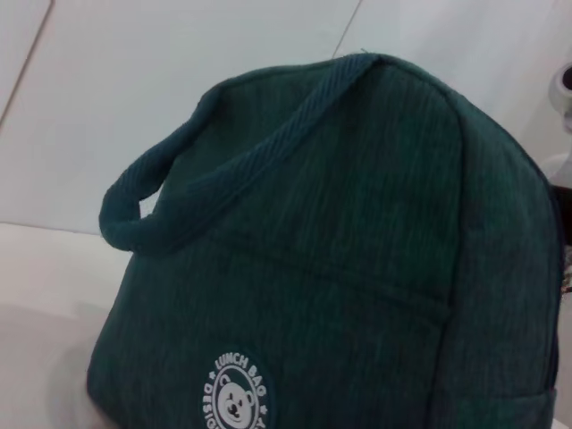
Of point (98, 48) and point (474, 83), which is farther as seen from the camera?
point (474, 83)

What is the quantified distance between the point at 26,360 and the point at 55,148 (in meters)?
0.220

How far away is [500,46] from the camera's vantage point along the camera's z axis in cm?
115.8

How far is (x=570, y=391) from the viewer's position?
147.3 centimetres

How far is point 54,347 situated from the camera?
34.5 centimetres

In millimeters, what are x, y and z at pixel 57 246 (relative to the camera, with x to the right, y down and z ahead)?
(-200, 26, 492)

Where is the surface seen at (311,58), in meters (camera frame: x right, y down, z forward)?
(0.040, -0.201, 0.691)

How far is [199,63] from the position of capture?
556mm

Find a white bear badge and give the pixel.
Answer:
(234, 393)

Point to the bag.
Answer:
(357, 251)

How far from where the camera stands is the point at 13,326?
0.344 metres

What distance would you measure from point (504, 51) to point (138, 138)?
37.39 inches

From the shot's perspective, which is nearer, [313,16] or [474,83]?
[313,16]

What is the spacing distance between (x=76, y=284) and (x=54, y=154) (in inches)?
4.77

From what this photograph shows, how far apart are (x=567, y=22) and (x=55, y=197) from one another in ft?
4.761

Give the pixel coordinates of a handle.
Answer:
(224, 180)

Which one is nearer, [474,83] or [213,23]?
[213,23]

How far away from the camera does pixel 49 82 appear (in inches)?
17.54

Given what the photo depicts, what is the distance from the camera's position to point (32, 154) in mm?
464

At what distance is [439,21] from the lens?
35.59 inches
